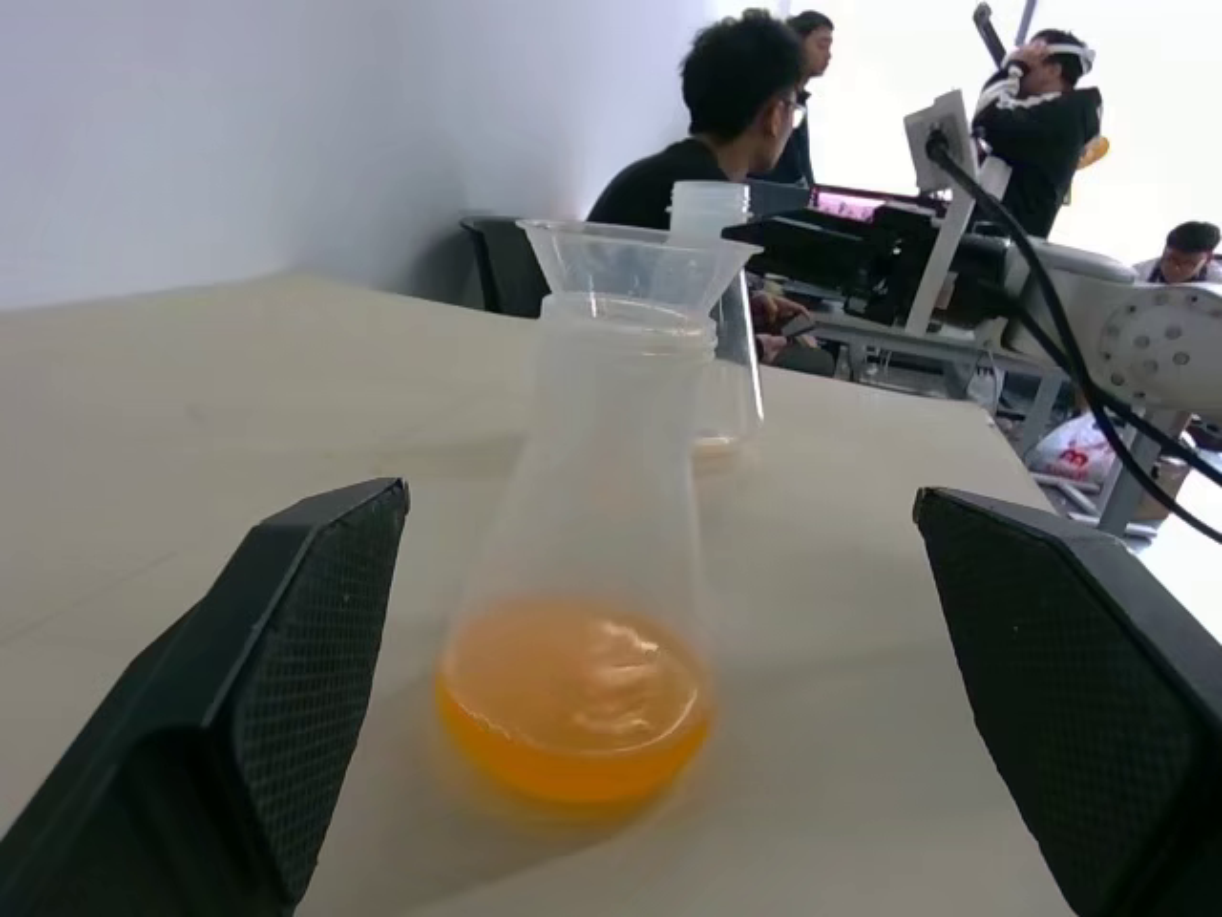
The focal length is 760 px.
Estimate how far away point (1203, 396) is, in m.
0.311
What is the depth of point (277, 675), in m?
0.063
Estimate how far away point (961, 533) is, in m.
0.090
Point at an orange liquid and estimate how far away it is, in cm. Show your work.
Location: (575, 702)
Endpoints: (438, 701), (709, 701)
Apparent span = 709 - 438 = 271 px
Actual span ≈ 8.5 cm
Depth = focal length * actual span / apparent span = 760 * 8.5 / 271 = 23.8 cm
